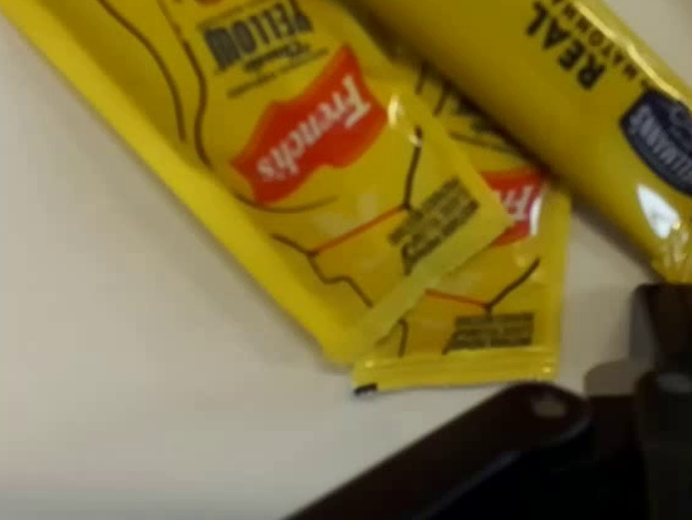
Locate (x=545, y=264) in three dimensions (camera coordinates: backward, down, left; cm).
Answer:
(-15.3, 0.1, -3.4)

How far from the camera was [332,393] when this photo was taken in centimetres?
15.9

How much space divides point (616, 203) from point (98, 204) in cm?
8.2

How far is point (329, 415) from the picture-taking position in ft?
0.53

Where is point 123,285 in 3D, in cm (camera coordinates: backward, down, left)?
(-15.1, 0.4, 3.4)

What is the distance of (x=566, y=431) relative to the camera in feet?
0.37

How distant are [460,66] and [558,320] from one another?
0.160 feet

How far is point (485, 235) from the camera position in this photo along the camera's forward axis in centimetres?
14.8

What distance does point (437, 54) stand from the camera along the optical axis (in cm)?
13.9

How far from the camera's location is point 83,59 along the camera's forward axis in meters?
0.14

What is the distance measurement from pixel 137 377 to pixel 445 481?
0.222 ft

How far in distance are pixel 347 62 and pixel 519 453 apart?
0.07 metres

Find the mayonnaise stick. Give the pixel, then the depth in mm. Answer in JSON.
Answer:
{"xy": [526, 32], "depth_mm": 136}

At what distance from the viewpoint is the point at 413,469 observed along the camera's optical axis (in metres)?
0.11

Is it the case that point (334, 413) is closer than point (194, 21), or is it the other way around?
point (194, 21)

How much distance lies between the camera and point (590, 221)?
0.15 meters
